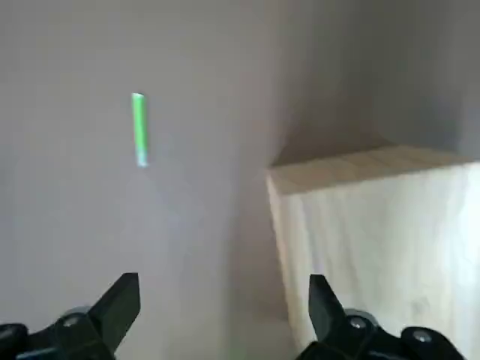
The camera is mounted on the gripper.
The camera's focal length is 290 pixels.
Prompt: Should the end effector go left or right so it's aligned with the green stick at (139, 127)? Answer in a sentence.
Response: The answer is left.

Prompt: How far past the fingertips, in the pointing direction, is the green stick at (139, 127)? Round it. Answer in a sentence.
Response: It's 39 cm.

Prompt: vertical offset, wrist-cam image, gripper line to the green stick at (139, 127)
Round it. Tell me briefly.
Response: Should be 10 cm up.

